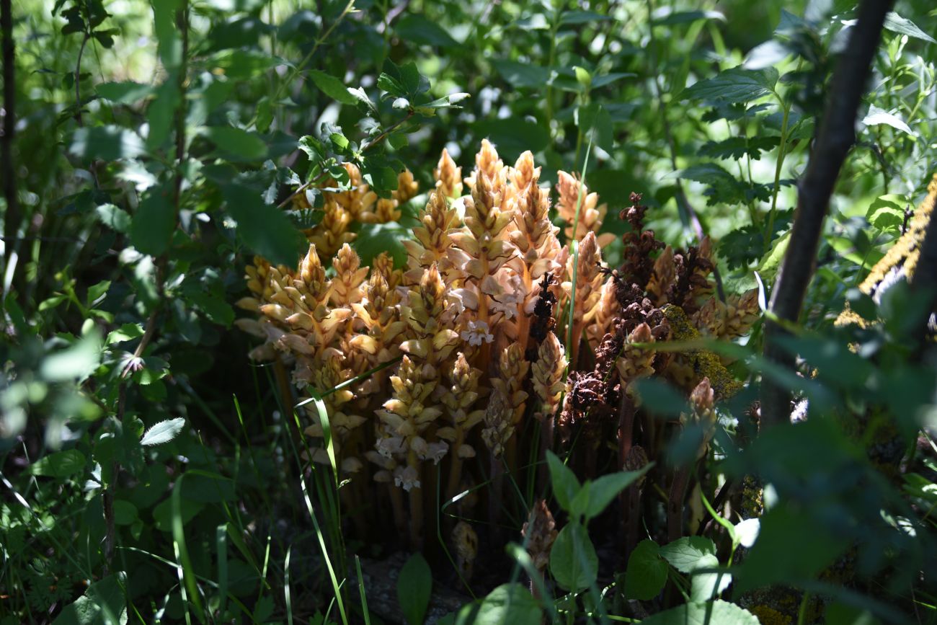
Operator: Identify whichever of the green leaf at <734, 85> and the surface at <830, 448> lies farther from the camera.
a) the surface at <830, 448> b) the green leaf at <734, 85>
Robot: b)
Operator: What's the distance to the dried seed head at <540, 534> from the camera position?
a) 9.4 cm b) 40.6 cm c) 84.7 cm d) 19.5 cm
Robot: c)
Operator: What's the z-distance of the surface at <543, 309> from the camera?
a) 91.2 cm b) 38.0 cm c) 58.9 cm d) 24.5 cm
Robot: a)
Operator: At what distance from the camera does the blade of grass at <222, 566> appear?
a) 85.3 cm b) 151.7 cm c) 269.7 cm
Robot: a)
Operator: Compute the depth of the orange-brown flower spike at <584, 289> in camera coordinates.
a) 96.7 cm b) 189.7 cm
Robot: a)
